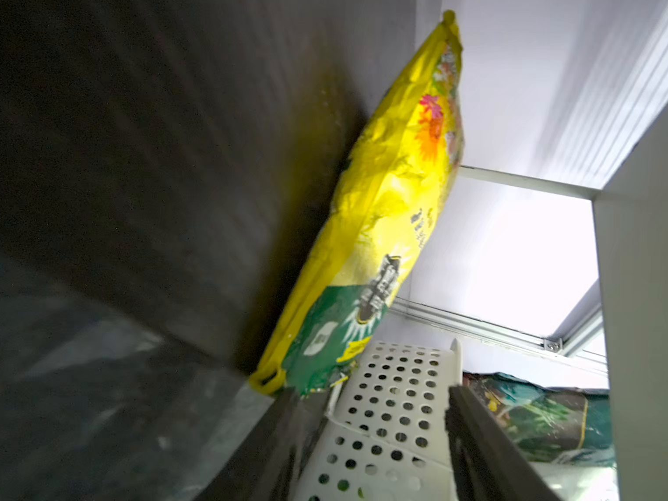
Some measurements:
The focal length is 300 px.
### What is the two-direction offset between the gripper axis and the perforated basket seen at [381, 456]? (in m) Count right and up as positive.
[0.006, -0.092]

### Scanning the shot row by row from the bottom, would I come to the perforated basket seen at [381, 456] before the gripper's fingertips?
yes

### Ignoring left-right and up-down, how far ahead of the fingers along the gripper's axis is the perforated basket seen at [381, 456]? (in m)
0.034

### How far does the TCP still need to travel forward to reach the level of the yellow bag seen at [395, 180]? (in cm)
3.4

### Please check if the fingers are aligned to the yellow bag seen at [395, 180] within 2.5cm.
no

